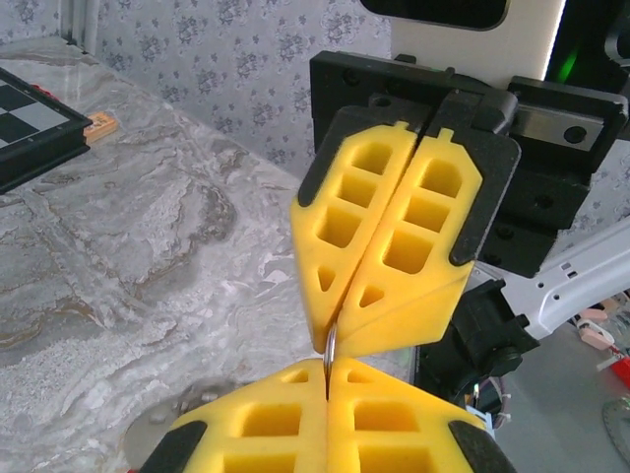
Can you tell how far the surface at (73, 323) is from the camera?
34.4 cm.
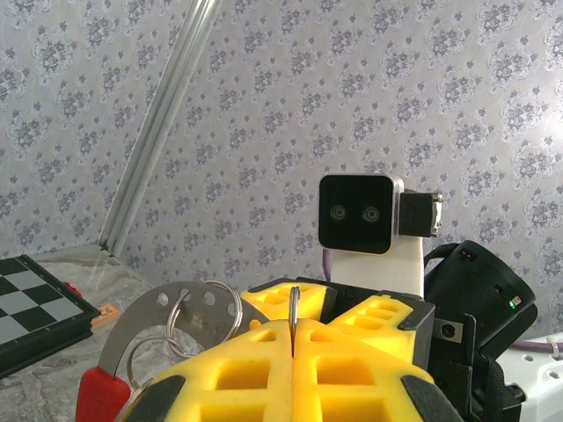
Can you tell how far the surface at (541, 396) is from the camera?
24.8 cm.
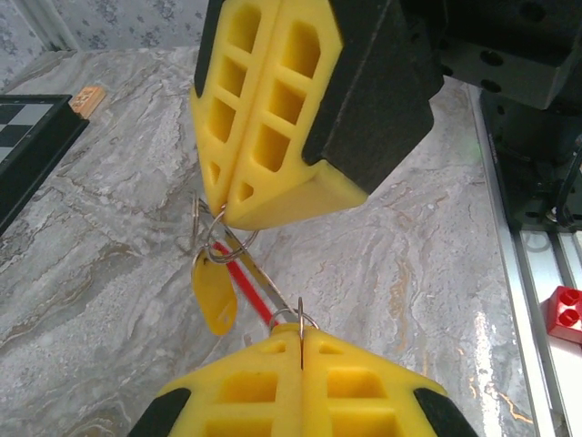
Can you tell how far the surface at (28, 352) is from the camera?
29.6 cm.
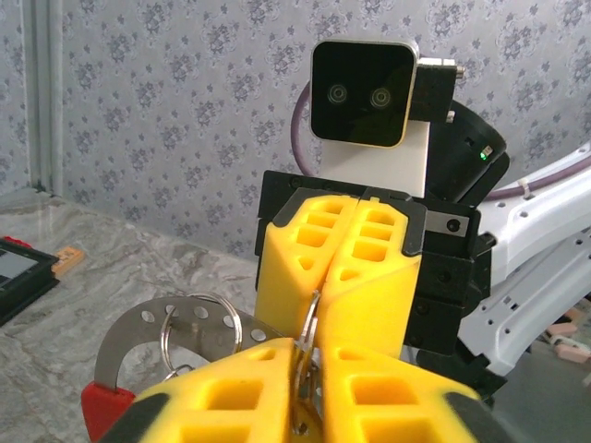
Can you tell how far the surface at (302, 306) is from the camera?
9.5 cm.
